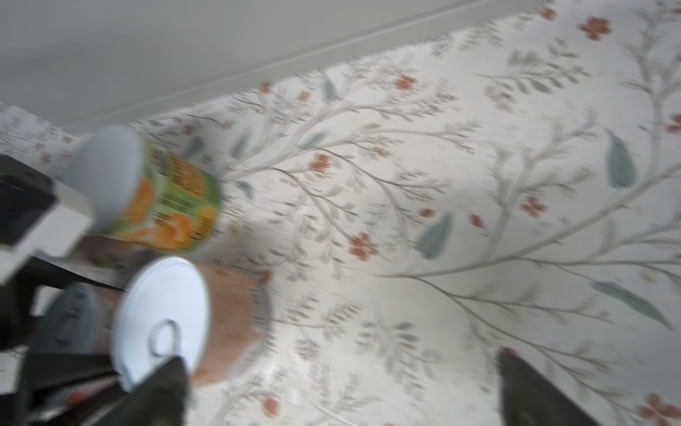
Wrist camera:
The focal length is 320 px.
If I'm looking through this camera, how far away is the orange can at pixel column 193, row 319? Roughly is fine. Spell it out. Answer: Seven inches
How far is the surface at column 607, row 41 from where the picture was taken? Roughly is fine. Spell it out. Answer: Eight inches
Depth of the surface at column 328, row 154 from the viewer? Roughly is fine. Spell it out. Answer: Ten inches
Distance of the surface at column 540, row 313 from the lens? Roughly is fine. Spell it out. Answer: Seven inches
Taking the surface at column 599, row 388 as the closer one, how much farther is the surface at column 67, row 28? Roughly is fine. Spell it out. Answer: Four inches
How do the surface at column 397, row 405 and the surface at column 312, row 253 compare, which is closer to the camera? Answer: The surface at column 397, row 405
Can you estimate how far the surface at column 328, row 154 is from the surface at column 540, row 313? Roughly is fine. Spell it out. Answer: Seven inches
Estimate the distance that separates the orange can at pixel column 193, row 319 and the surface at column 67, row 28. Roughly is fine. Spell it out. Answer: Ten inches
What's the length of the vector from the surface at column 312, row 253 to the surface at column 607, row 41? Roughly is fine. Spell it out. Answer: Nine inches
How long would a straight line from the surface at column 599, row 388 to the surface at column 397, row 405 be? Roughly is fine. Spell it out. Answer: Four inches
